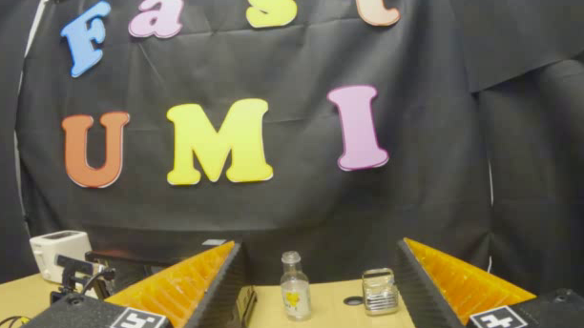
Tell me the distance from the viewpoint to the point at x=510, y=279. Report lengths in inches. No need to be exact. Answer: It's 29 inches away.
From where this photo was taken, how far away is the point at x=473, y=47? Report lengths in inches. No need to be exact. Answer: It's roughly 34 inches from the lens.
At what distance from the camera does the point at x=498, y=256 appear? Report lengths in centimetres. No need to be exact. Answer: 80 centimetres from the camera.
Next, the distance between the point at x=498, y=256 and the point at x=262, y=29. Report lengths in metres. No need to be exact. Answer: About 1.23 metres apart.
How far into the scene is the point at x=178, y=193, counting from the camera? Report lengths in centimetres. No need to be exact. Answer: Depth: 99 centimetres.
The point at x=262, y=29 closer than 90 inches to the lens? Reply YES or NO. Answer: YES
